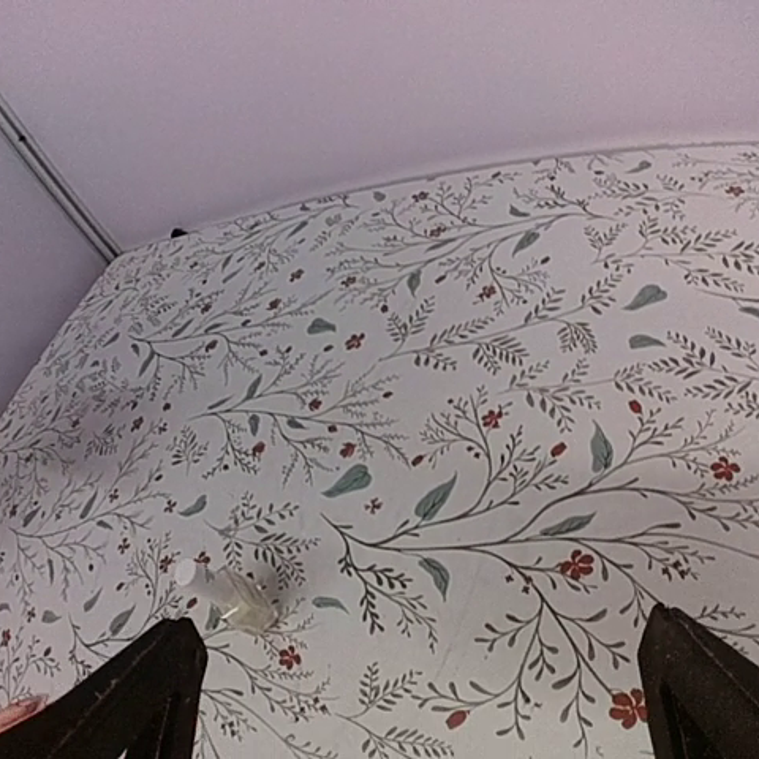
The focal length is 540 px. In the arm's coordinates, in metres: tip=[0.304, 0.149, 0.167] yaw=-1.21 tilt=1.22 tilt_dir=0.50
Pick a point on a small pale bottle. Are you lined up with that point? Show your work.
Small pale bottle: pixel (245, 609)
Where the gripper would land, going straight down: (551, 718)
Gap right in the picture ≈ -0.152 m
Gap up in the picture ≈ 0.066 m
Picture right, in the arm's axes = (cos(yaw), sin(yaw)) = (cos(-1.21), sin(-1.21)) = (0.353, -0.936)
Picture up, in the arm's axes = (-sin(yaw), cos(yaw)) = (0.936, 0.353)
Move = gap right × picture right + gap up × picture up = -0.152 × (0.353, -0.936) + 0.066 × (0.936, 0.353) = (0.008, 0.166) m
New position = tip + move = (0.304, 0.149) + (0.008, 0.166) = (0.312, 0.315) m
Distance to move = √(0.008² + 0.166²) = 0.166 m
Lined up (within 0.02 m)? 0.166 ≥ 0.02, so no
